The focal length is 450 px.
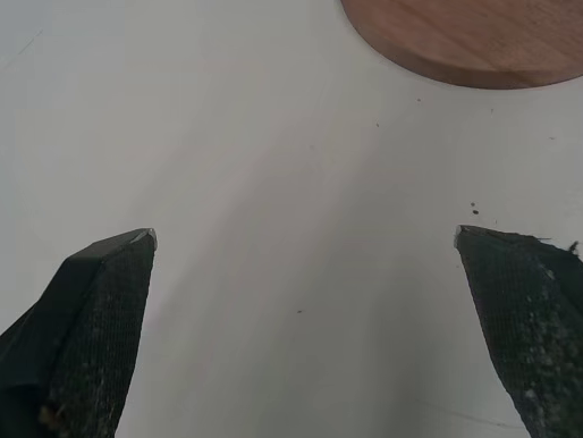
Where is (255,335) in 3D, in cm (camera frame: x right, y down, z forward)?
(-1.2, 3.9, 15.3)

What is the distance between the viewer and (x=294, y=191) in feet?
0.571

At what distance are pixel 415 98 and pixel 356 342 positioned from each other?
10.1cm

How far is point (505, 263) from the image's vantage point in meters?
0.085

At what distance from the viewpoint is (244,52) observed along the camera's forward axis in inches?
8.05

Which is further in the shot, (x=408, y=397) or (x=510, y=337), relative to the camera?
(x=408, y=397)

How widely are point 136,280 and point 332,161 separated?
0.105 metres

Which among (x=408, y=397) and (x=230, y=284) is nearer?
(x=408, y=397)

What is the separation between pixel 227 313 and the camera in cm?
15.8

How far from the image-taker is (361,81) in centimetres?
19.0

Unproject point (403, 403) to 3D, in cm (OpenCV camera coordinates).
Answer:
(3.1, 5.1, 12.7)

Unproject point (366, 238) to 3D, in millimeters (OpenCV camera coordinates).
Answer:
(27, 7, 163)

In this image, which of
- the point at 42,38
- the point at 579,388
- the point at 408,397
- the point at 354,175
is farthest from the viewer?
the point at 42,38

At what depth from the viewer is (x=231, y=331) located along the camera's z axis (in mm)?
154

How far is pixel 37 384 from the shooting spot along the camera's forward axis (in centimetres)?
5.6

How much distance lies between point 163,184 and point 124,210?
0.020 metres

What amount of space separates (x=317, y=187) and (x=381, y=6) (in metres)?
0.086

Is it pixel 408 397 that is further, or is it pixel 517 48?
pixel 517 48

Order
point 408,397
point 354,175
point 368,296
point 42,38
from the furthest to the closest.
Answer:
point 42,38
point 354,175
point 368,296
point 408,397

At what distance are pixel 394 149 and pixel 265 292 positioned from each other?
0.074 meters

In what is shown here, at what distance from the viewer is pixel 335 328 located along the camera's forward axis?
0.151 meters

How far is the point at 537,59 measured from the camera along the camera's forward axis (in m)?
0.170

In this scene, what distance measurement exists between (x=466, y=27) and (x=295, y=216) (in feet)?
0.336
